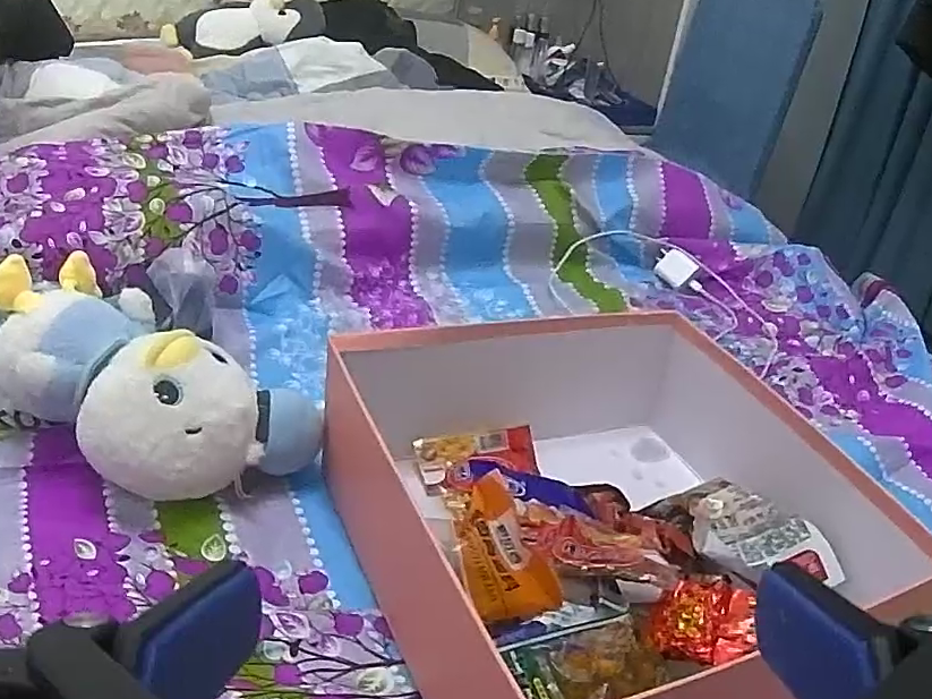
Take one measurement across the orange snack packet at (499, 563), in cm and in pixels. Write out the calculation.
Real size ≈ 8.0 cm
Opposite edges: (467, 504), (529, 615)
Size in pixels = √((529 - 467)² + (615 - 504)²) = 127 px
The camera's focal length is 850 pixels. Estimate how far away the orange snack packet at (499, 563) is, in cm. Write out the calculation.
Depth = focal length · real size / size in pixels = 850 · 8.0 / 127 = 53.5 cm
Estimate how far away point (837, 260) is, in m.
2.65
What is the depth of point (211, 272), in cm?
72.6
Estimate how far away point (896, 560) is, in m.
0.53
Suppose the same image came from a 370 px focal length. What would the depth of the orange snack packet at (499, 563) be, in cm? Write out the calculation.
Depth = focal length · real size / size in pixels = 370 · 8.0 / 127 = 23.3 cm
